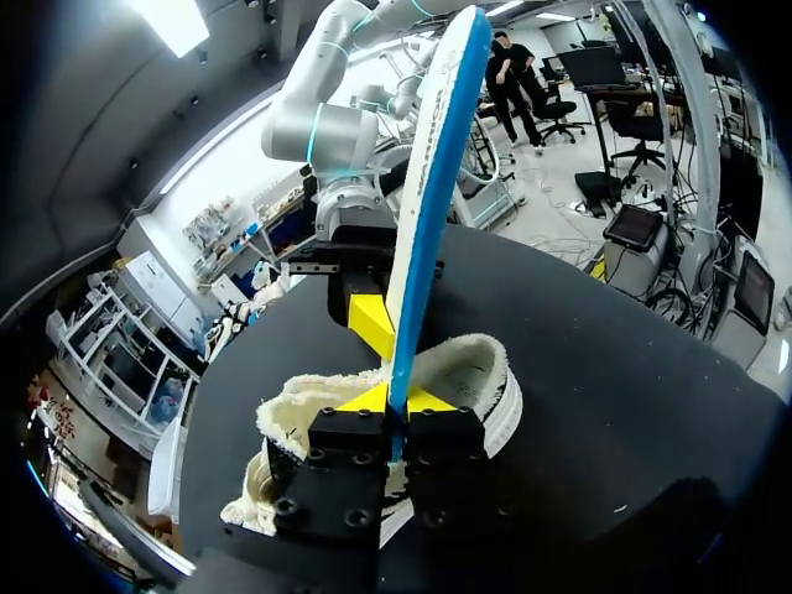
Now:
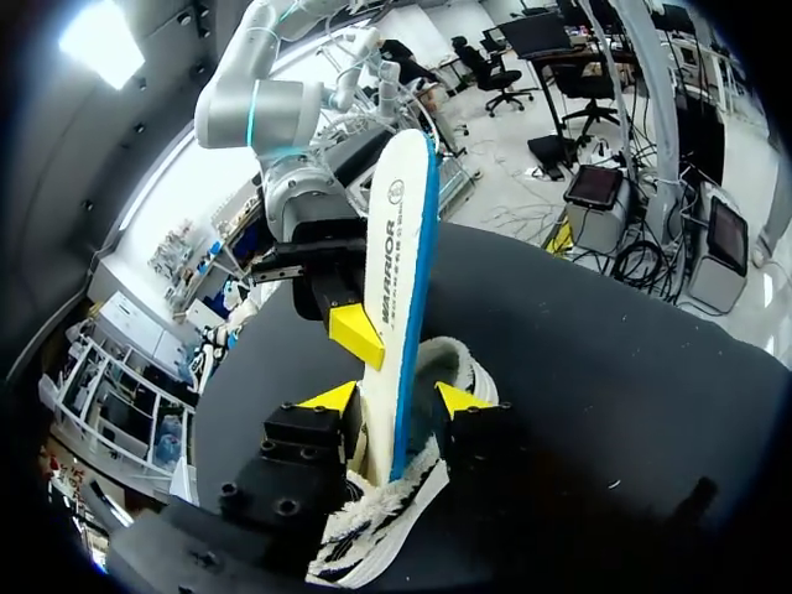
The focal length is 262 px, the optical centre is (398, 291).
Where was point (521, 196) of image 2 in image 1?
[562, 228]
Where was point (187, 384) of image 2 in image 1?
[198, 353]
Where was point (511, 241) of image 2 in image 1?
[552, 258]
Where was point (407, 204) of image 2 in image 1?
moved
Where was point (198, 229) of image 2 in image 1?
[238, 208]
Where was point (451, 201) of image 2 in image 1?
[492, 222]
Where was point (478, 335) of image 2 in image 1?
[510, 339]
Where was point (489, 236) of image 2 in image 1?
[531, 251]
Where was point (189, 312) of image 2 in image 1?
[215, 285]
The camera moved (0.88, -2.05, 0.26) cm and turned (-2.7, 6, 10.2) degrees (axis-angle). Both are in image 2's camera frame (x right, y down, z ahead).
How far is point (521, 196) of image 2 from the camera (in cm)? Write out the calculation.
Match in image 1: (562, 228)
Lens distortion: too large to triangulate
Estimated depth ≈ 143.5 cm
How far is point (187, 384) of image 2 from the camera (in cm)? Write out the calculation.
Match in image 1: (198, 353)
Lens distortion: too large to triangulate
Estimated depth ≈ 249.5 cm
